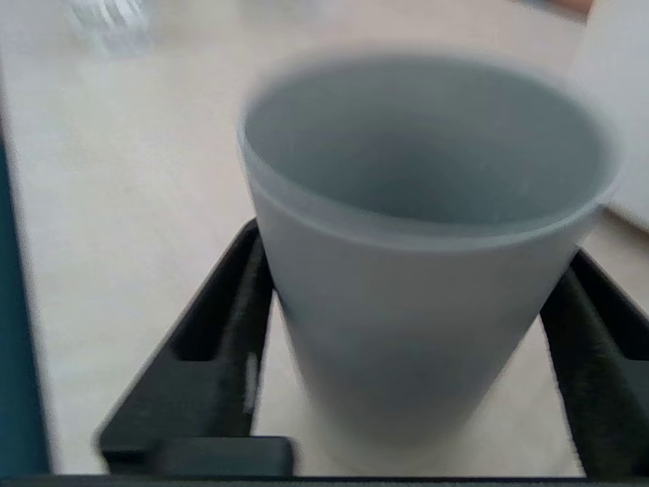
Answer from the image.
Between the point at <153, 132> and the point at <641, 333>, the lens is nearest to the point at <641, 333>.
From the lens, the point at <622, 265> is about 231 mm away.
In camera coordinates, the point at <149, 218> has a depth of 257 mm.
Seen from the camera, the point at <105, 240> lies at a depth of 242 mm.
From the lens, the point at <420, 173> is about 129 mm away.
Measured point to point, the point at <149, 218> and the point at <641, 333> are 239 mm apart.
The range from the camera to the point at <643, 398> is 68 mm.
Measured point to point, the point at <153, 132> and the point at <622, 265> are 318 mm apart.
